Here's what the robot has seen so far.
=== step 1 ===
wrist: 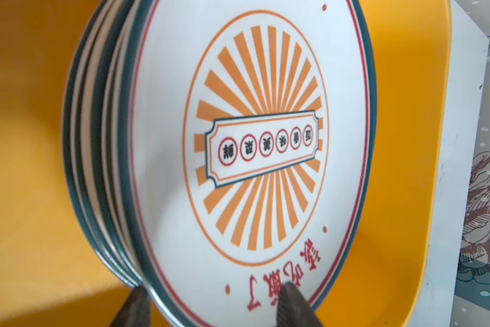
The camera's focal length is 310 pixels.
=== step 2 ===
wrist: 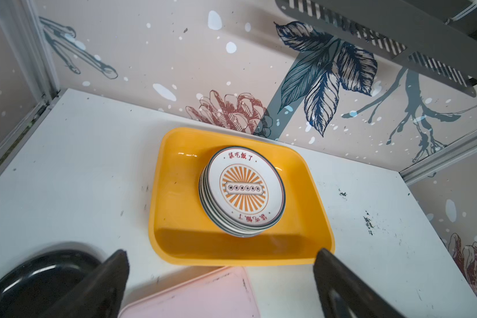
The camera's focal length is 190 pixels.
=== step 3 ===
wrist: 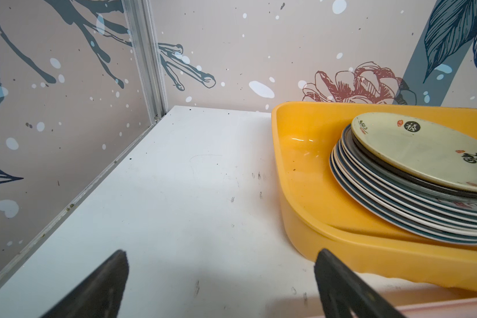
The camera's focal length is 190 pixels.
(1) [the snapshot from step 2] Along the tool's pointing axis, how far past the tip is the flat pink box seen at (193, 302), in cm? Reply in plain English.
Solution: 10.0 centimetres along the approach axis.
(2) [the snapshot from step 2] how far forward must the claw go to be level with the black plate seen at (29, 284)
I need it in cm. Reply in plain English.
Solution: Looks like 9.4 centimetres.
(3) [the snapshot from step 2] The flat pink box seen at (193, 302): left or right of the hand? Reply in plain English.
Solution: Left, I think.
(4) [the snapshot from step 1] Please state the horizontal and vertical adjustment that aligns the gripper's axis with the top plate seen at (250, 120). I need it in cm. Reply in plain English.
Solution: Move the gripper 1.9 centimetres right and 2.4 centimetres up.
